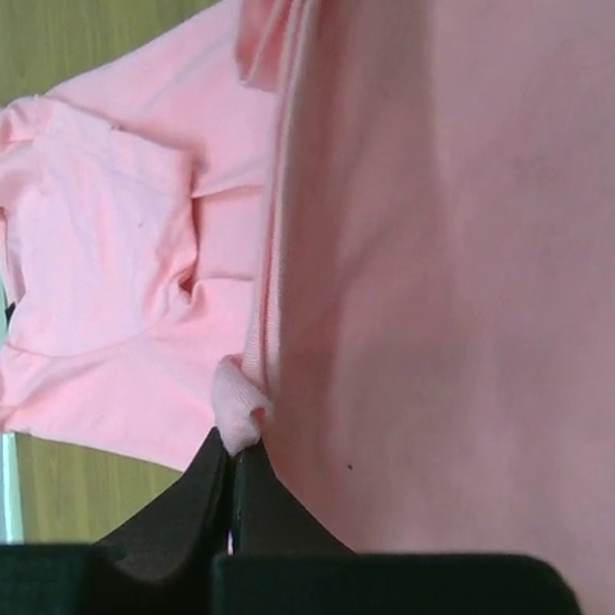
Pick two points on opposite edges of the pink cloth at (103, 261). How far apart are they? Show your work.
Real size ≈ 24.7 cm
Edges: (81, 444), (128, 55)
Apparent size = √((128 - 81)² + (444 - 55)²) = 392 px
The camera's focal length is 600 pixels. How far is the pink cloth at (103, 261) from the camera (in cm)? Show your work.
Distance = focal length × real size / apparent size = 600 × 24.7 / 392 = 37.8 cm
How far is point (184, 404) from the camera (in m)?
0.329
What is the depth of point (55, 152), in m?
0.406
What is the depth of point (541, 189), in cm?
18.4
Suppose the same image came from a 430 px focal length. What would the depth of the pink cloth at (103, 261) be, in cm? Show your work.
Distance = focal length × real size / apparent size = 430 × 24.7 / 392 = 27.1 cm
